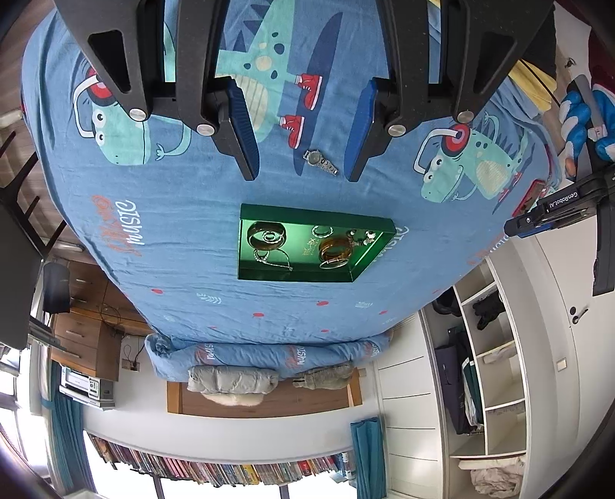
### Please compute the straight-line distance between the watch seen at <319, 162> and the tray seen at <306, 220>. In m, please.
about 0.105 m

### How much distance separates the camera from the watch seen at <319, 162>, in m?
about 0.338 m

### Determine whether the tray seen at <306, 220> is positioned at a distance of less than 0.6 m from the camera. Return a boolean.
true

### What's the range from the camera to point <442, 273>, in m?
about 0.759 m

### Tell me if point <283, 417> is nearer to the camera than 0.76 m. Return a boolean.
false

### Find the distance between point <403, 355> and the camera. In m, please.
about 1.584 m

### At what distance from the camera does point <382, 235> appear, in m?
about 0.486 m

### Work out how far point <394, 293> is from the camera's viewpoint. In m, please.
about 0.823 m

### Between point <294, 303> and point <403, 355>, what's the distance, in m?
about 1.357 m

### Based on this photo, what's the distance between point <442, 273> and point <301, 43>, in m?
about 0.842 m

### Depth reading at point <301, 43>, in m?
about 0.204 m

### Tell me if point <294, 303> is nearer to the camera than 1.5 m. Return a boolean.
true

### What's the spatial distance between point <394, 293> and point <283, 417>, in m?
about 1.441 m

